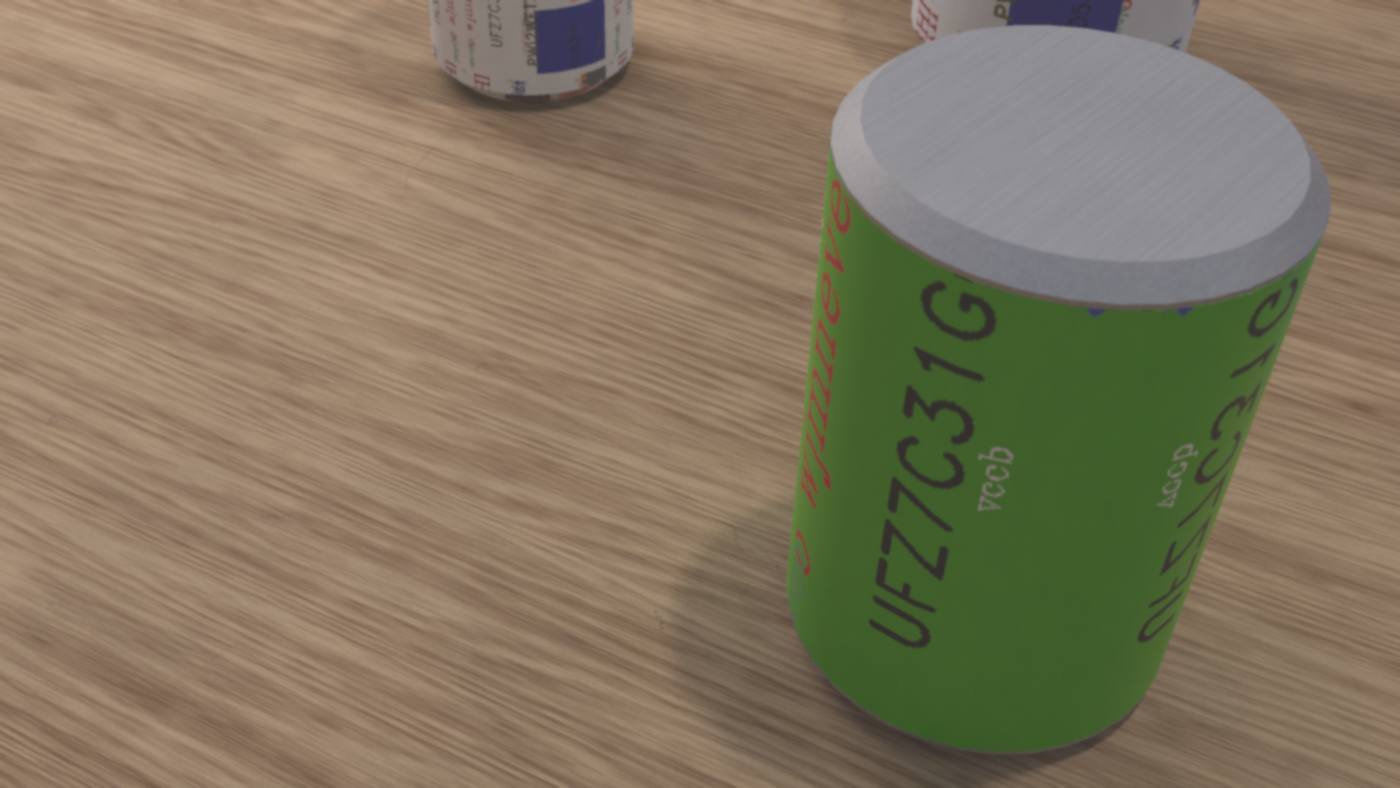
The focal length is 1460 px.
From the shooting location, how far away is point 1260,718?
0.273m

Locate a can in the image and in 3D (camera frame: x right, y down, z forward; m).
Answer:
(1034, 372), at (0.046, -0.003, 0.202)

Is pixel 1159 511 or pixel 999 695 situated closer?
pixel 1159 511

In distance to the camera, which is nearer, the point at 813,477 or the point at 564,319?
the point at 813,477

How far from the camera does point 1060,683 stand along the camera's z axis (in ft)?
0.812

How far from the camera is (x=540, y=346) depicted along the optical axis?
0.348 metres

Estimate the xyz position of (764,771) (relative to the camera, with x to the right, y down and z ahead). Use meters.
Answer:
(0.012, 0.068, 0.261)

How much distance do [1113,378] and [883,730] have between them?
96 mm

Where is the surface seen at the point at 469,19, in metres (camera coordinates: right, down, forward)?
(-0.065, -0.106, 0.412)

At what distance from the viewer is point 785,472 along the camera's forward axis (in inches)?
12.52

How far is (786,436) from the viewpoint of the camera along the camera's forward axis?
0.327m

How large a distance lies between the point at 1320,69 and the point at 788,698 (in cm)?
30.4

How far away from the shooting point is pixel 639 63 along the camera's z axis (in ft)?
1.480

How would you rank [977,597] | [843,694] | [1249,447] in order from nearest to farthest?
[977,597] → [843,694] → [1249,447]

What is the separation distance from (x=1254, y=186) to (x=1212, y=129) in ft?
0.050

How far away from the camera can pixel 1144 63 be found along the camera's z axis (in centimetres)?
23.3

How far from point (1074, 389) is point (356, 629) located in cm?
15.0

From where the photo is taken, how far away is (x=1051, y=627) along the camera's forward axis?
23.7cm
